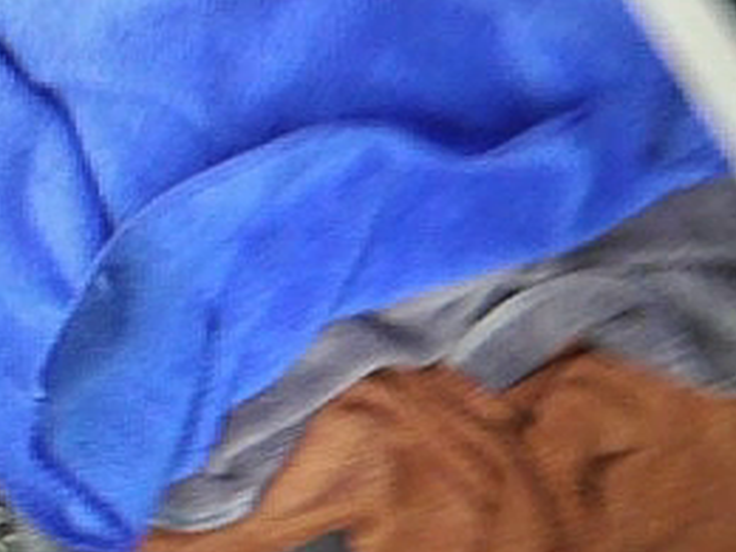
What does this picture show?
It shows a blurry close-up of blue, grey and brown pieces of cloth lying together in folds.
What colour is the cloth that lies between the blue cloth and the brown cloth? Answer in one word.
Grey
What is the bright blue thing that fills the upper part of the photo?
It is a piece of soft-looking fabric with folds in it.
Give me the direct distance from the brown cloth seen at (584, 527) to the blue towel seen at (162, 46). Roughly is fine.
about 6 inches
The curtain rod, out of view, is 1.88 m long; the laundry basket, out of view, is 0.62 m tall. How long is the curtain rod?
The curtain rod is 1.88 m long.
